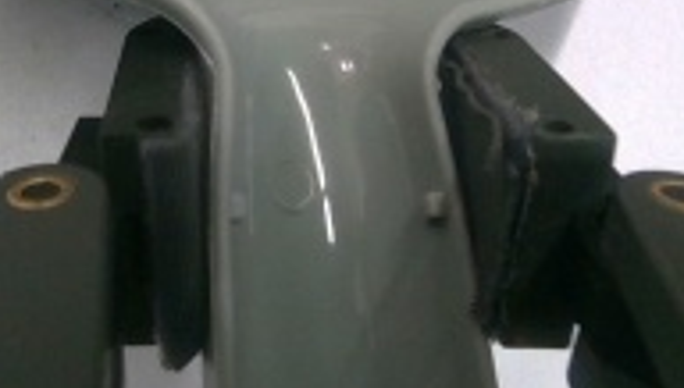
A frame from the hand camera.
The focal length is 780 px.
### Which is nearer in depth, the spot at pixel (x=65, y=282) or the handle at (x=350, y=311)?
the spot at pixel (x=65, y=282)

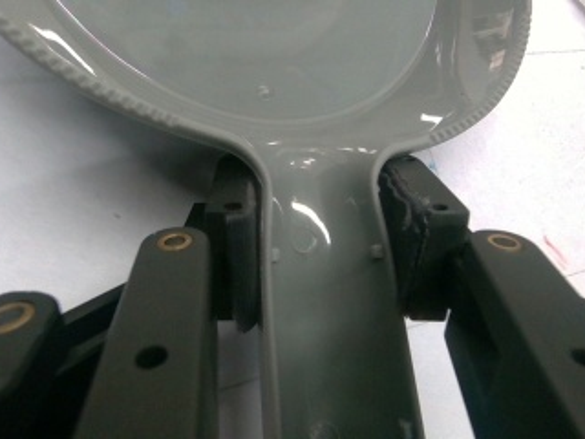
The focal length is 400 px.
### Which is nearer in depth, the spot at pixel (x=571, y=295) or the spot at pixel (x=342, y=94)?
the spot at pixel (x=571, y=295)

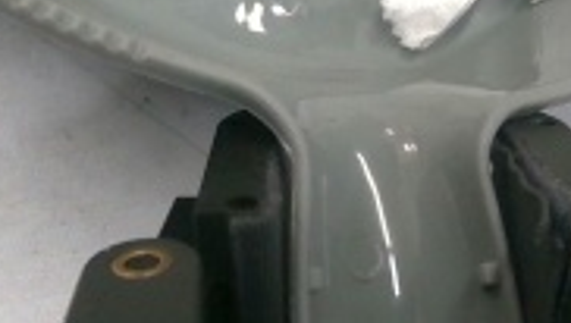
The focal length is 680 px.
### Which is nearer in depth, the spot at pixel (x=45, y=10) or the gray pan at (x=365, y=51)?
the spot at pixel (x=45, y=10)

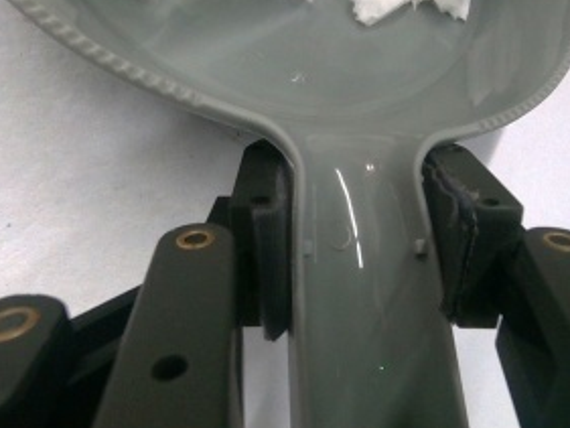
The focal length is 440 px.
### Which is nearer in depth, the bowl at (x=319, y=63) or the spot at pixel (x=329, y=199)?
the spot at pixel (x=329, y=199)

